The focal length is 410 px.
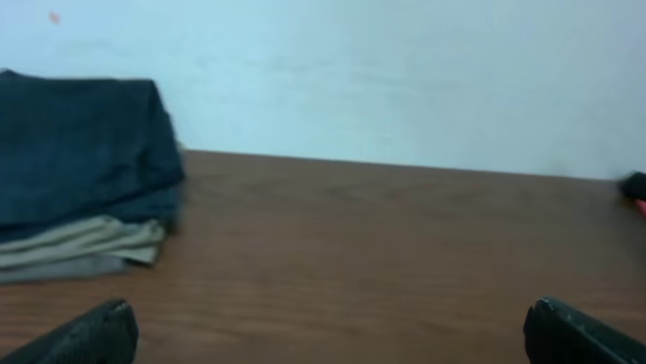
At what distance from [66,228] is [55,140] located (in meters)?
0.125

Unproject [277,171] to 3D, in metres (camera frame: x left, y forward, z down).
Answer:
(0.066, 0.601, -0.015)

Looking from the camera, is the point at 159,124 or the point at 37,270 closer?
the point at 37,270

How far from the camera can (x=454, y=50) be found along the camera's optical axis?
1.997 feet

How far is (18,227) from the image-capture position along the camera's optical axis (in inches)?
13.42

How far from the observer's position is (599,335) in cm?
7.5

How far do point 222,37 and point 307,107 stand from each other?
0.502ft

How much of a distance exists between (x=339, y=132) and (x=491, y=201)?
0.863 feet

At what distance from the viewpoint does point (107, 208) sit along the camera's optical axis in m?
0.372

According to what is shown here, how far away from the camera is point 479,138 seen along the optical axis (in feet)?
2.283

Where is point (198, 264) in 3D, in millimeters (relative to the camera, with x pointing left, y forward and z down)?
(123, 411, 81)

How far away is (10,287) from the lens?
0.350m

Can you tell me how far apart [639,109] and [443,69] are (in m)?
0.408

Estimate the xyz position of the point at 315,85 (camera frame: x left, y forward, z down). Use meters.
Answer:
(0.011, 0.599, -0.141)

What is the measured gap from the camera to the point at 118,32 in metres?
0.520

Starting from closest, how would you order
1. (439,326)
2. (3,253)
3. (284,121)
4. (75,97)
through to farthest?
(3,253), (439,326), (75,97), (284,121)

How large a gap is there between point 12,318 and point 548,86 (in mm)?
754

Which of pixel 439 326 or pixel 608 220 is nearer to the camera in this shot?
pixel 439 326

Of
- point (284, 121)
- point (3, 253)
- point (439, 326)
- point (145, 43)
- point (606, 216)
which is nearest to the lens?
point (3, 253)

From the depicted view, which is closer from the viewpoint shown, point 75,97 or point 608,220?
point 75,97

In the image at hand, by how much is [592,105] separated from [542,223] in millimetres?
262

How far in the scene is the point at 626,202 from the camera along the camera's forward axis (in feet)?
2.415

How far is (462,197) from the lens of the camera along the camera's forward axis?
0.634 metres
